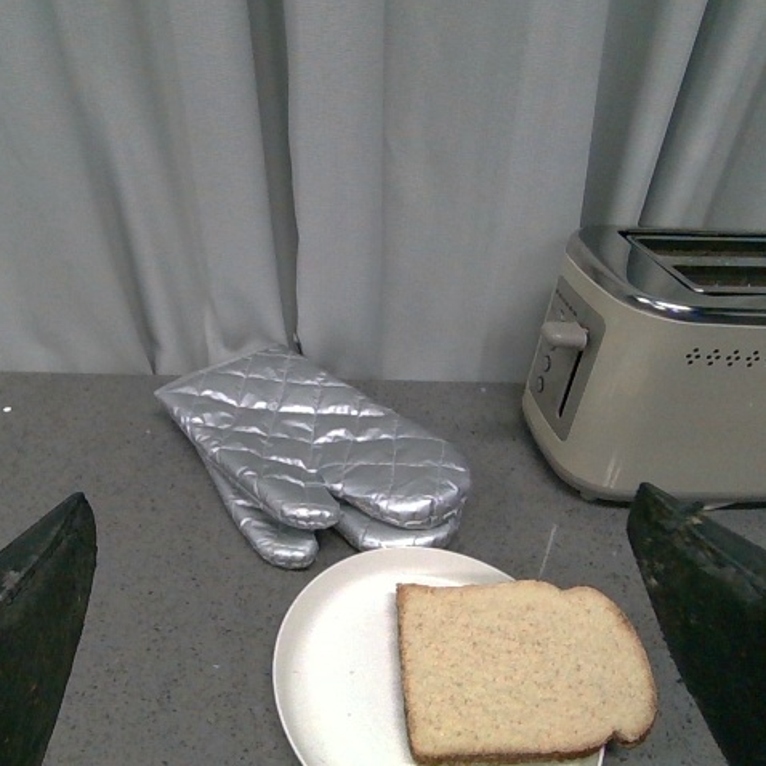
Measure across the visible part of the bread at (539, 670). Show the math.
Real size ≈ 14.1 cm
Edge pixels: (401, 674), (650, 668)
Size in pixels = sqrt((650 - 401)^2 + (674 - 668)^2) = 249 px
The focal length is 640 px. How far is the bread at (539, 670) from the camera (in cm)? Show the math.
Depth = focal length * real size / size in pixels = 640 * 14.1 / 249 = 36.2 cm
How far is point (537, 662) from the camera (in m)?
0.371
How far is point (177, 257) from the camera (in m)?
0.622
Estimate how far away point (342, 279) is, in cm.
60.3
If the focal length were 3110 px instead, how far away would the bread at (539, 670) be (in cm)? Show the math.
Depth = focal length * real size / size in pixels = 3110 * 14.1 / 249 = 176.1 cm
